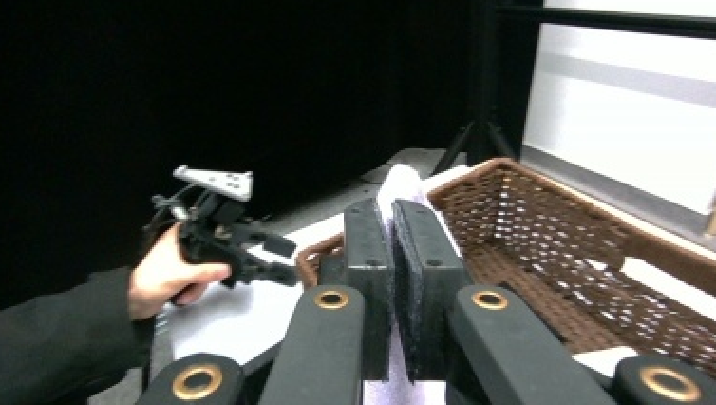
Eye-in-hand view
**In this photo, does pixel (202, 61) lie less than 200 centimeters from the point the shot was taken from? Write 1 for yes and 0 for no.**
1

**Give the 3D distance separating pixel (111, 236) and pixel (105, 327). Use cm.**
97.3

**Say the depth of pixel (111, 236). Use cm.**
121.2

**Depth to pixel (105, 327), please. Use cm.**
37.8

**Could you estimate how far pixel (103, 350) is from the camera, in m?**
0.376

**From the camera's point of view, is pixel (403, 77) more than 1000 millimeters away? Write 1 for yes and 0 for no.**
1

